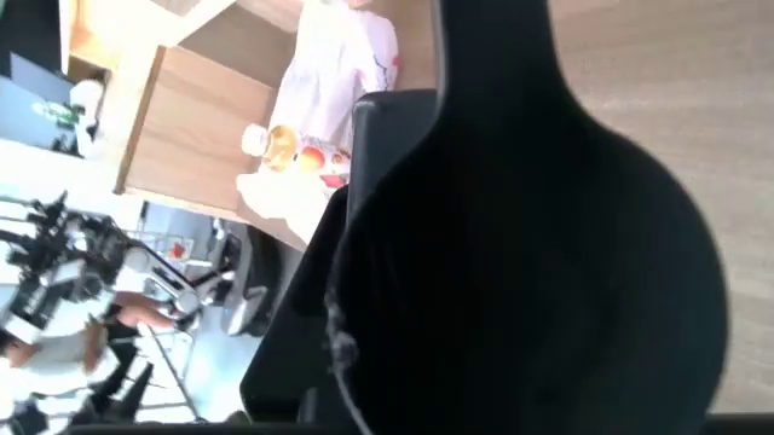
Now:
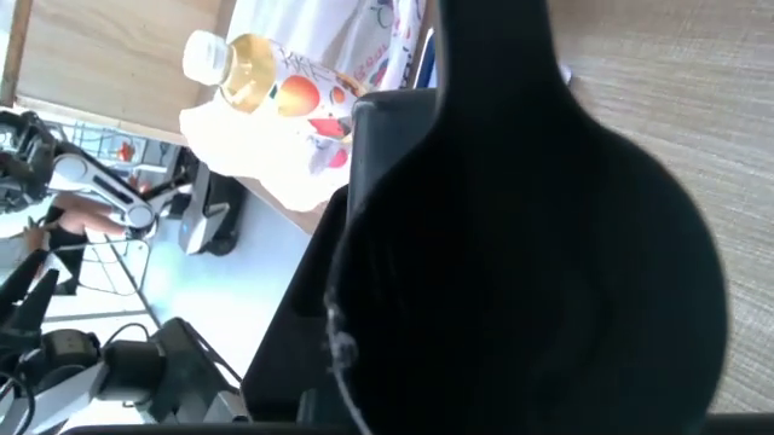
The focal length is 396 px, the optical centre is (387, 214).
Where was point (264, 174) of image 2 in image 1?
[289, 215]
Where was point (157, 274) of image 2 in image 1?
[199, 365]
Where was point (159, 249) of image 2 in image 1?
[201, 341]
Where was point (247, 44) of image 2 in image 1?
[279, 130]
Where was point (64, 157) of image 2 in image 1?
[133, 250]
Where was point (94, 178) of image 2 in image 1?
[153, 269]
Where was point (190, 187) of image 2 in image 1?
[232, 275]
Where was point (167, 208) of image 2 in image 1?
[211, 295]
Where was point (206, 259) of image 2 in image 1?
[245, 341]
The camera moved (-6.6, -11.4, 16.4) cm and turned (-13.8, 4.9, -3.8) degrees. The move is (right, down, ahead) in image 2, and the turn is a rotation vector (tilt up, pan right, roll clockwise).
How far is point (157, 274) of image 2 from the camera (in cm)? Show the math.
Same point in image 1: (199, 365)
Lens distortion: small
Without the rotation = (199, 365) rotated by (13.8, -4.9, 3.8) degrees = (161, 254)
Shift in y = 254 - 274 = -20 px
Pixels from centre = 254 - 214 = 40 px
Depth = (focal length * move down - pixels from centre * move ahead) / shift = (396 * (-11.4) - 40 * 16.4) / (-20) = (-4514.4 - 656) / (-20) = -5170.4 / (-20) = 258.5 cm
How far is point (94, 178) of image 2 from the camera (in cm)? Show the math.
Same point in image 1: (153, 269)
Lens distortion: small
Without the rotation = (153, 269) rotated by (13.8, -4.9, 3.8) degrees = (104, 156)
Shift in y = 156 - 178 = -22 px
Pixels from centre = 156 - 214 = -58 px
Depth = (focal length * move down - pixels from centre * move ahead) / shift = (396 * (-11.4) - (-58) * 16.4) / (-22) = (-4514.4 - (-951.2)) / (-22) = -3563.2 / (-22) = 162.0 cm
